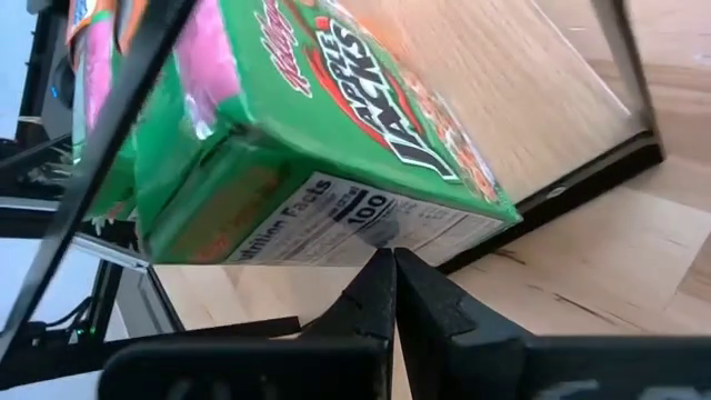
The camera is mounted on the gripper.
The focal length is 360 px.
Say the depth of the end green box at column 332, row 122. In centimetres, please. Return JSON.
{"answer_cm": 8.3}
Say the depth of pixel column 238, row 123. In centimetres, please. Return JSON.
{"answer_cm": 6.2}
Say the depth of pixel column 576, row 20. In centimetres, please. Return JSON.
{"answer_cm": 18.1}
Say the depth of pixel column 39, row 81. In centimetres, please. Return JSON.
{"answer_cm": 242.5}
